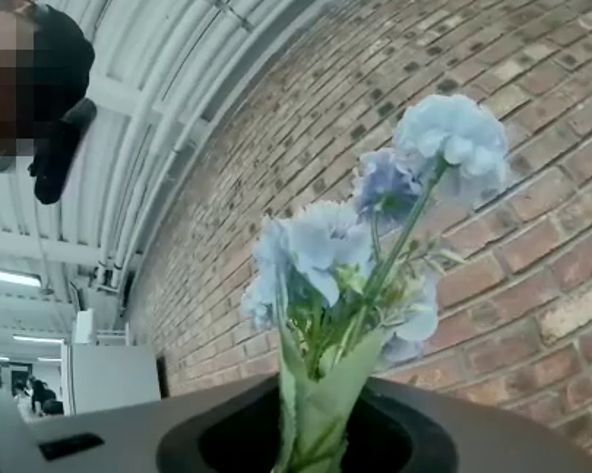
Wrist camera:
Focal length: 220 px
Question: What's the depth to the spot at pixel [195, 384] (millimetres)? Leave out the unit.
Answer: 812

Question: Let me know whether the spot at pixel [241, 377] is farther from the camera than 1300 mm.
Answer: No.

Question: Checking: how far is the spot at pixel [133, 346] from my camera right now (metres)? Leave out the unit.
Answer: 1.037

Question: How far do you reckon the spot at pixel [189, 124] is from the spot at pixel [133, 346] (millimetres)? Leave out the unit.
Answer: 1323

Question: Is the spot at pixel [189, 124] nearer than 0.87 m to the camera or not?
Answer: No.

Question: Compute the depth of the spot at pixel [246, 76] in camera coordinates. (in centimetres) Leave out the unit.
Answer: 116.2

